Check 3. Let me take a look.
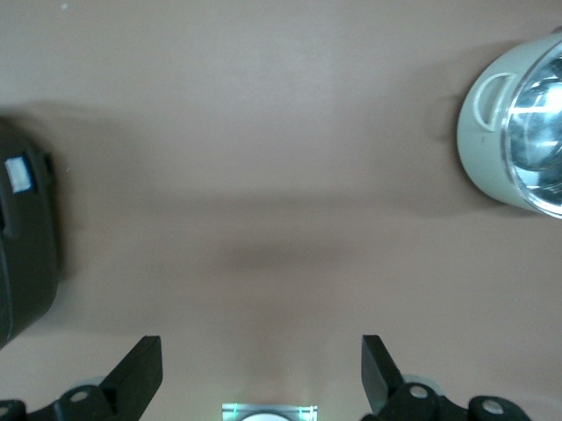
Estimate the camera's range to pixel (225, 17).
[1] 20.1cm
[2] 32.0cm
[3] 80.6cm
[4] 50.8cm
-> 4
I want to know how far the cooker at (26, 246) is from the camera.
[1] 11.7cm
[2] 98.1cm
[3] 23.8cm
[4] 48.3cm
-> 4
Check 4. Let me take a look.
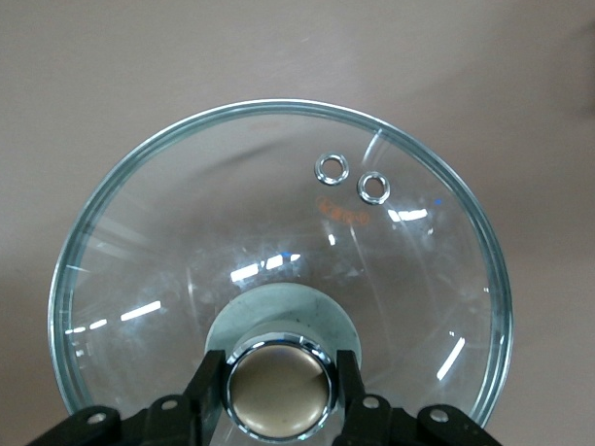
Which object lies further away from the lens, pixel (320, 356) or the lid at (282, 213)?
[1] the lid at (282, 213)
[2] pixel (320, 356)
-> 1
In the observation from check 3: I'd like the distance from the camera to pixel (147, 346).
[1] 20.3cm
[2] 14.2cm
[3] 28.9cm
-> 2
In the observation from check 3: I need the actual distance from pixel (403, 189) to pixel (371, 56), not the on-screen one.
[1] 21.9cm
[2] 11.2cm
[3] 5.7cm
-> 1
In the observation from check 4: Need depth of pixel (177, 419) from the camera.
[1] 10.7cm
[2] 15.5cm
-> 1
